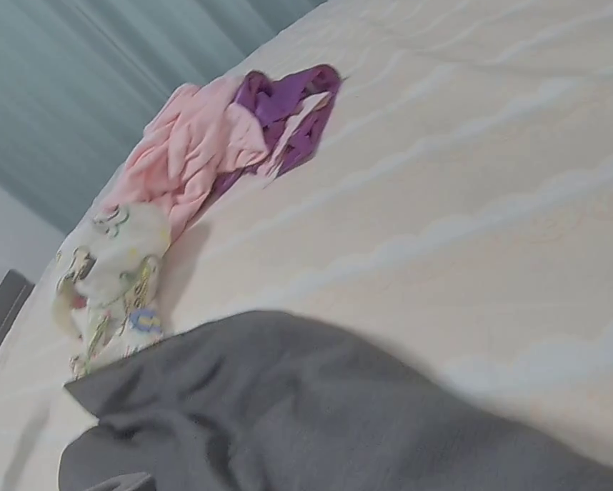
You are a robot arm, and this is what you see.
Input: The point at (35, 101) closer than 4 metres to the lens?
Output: Yep
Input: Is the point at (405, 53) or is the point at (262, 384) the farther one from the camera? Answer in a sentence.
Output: Of the point at (405, 53) and the point at (262, 384), the one farther from the camera is the point at (405, 53).
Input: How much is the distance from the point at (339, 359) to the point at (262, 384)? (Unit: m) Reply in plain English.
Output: Straight-line distance, the point at (339, 359) to the point at (262, 384): 0.038 metres.
